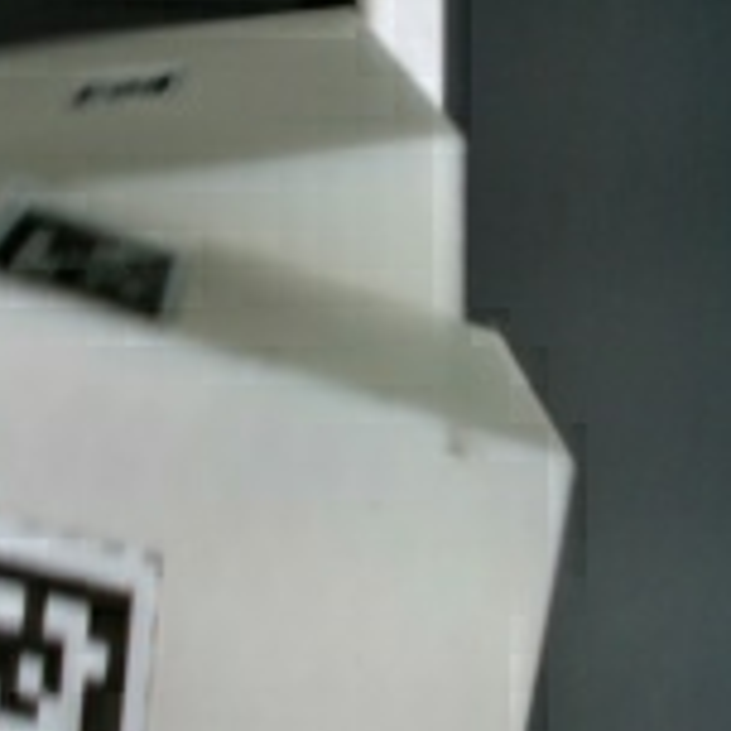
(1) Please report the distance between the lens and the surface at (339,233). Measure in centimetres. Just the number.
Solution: 11.5
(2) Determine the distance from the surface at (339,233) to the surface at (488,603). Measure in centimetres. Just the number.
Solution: 3.9
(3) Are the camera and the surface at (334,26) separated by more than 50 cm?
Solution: no
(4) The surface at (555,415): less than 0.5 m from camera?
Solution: yes
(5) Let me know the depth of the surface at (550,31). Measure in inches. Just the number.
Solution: 10.0
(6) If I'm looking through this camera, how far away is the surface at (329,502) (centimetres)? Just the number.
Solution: 8.9
